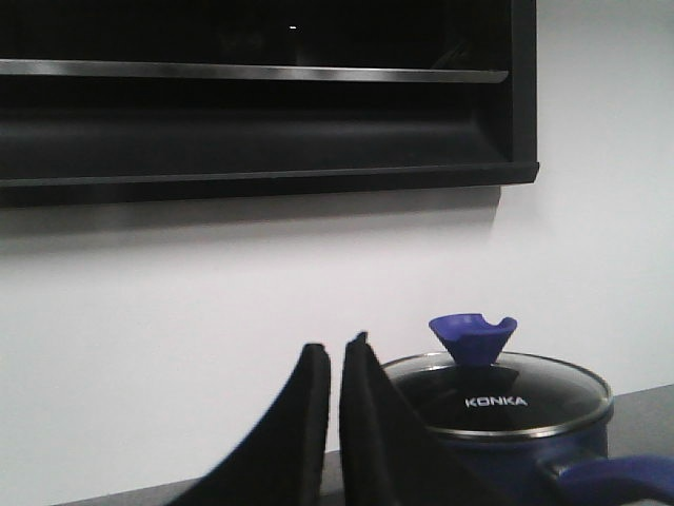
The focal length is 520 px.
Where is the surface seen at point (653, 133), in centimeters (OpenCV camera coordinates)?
(44.5, -13.6, 73.5)

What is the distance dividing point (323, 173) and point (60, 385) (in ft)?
1.138

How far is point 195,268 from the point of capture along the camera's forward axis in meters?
0.569

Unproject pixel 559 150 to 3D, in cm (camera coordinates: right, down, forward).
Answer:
(29.6, -10.6, 69.5)

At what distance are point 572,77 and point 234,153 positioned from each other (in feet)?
1.535

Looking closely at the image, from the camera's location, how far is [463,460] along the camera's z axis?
28.6 centimetres

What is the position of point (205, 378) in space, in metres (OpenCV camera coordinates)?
(-0.147, 0.166, 0.576)

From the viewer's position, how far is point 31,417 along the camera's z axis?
52.8 cm

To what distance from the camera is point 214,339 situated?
577 millimetres

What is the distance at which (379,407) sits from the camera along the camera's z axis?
0.260 feet

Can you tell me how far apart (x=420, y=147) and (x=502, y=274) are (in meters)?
0.210

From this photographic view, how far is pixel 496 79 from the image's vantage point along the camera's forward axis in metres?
0.603

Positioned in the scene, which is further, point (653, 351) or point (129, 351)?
point (653, 351)

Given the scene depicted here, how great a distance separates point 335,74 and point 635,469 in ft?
1.429

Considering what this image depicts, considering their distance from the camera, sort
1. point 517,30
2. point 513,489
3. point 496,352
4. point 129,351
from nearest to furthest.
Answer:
point 513,489, point 496,352, point 129,351, point 517,30

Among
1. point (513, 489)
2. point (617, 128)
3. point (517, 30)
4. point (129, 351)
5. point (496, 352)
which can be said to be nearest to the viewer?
point (513, 489)

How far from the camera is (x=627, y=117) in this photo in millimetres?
722

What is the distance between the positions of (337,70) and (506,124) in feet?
0.700

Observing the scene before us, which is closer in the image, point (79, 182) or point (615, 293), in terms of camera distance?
point (79, 182)

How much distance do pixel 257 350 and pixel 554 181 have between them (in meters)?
0.444

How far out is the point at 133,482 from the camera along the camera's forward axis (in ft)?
1.829

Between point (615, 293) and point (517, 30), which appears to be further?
point (615, 293)

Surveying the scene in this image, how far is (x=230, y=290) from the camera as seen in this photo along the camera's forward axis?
581 mm
